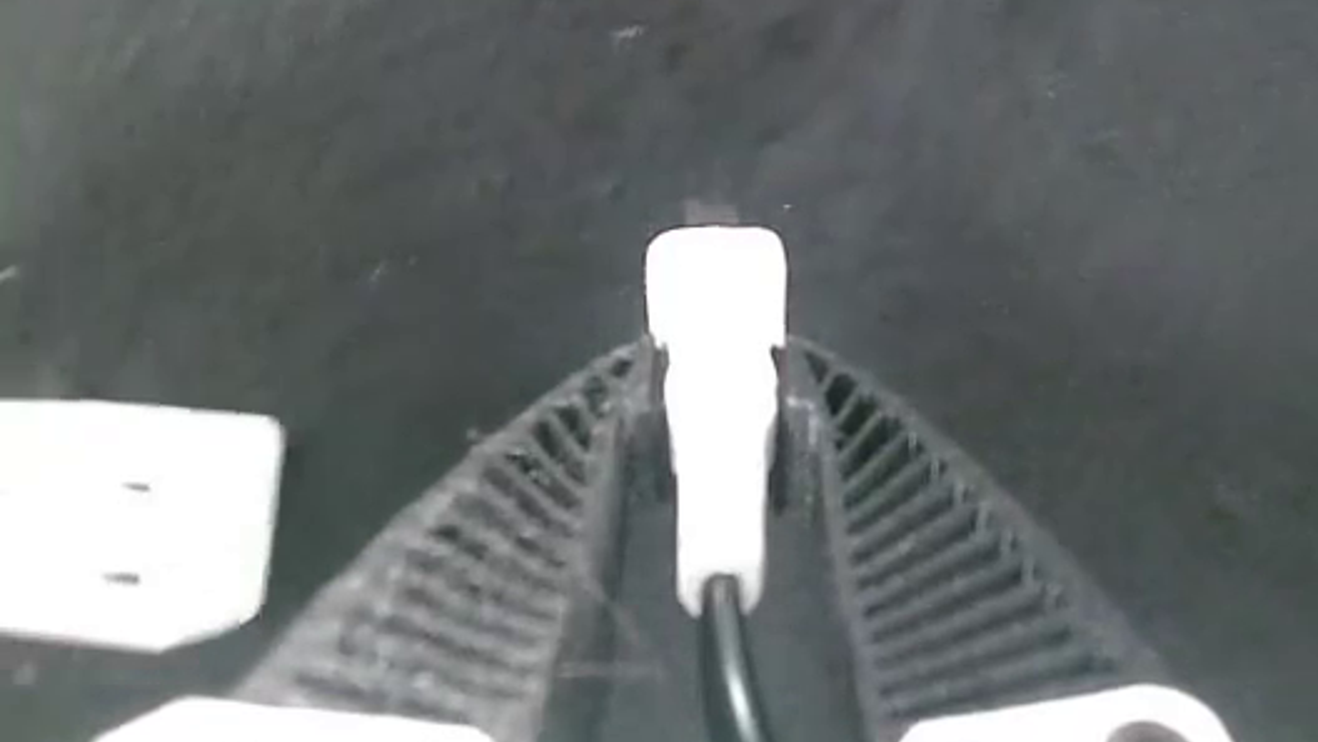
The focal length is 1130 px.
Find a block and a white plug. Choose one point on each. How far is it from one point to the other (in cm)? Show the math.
Block: pixel (126, 520), depth ≈ 16.9 cm
White plug: pixel (715, 321), depth ≈ 12.5 cm
Offset in the image plane ≈ 9.6 cm
Depth offset = 16.9 - 12.5 = 4.4 cm
Straight-line distance = sqrt(offset in the image plane^2 + depth offset^2) = sqrt(9.6^2 + 4.4^2) = 10.6 cm
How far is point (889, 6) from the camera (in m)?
0.18
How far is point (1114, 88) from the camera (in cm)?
17.2
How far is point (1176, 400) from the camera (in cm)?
16.4
